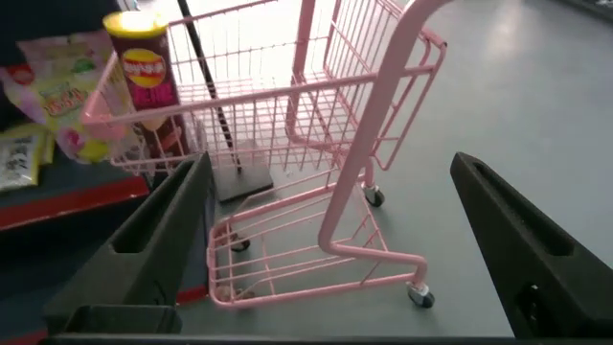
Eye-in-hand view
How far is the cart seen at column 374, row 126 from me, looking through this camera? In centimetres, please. 41.9 centimetres.
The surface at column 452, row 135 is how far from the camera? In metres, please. 1.444 metres.
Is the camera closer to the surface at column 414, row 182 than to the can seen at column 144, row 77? No.
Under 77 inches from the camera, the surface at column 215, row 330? Yes.
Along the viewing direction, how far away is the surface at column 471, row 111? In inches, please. 61.1 inches.
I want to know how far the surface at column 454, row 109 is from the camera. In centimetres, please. 156.3 centimetres.
